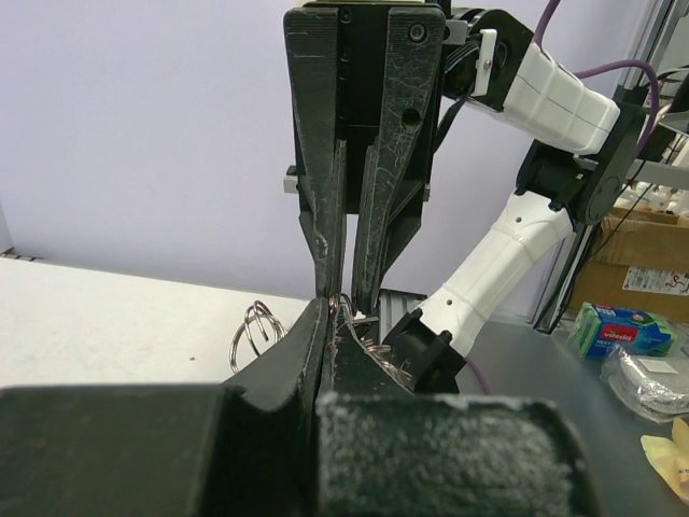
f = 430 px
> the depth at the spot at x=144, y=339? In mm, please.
625 millimeters
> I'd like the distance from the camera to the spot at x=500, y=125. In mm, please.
658 millimeters
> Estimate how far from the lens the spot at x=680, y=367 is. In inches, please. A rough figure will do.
24 inches
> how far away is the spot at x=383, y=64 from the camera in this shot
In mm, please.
173 millimeters
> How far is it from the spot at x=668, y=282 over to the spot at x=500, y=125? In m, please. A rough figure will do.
0.45 meters
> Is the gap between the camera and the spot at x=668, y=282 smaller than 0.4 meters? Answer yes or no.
no
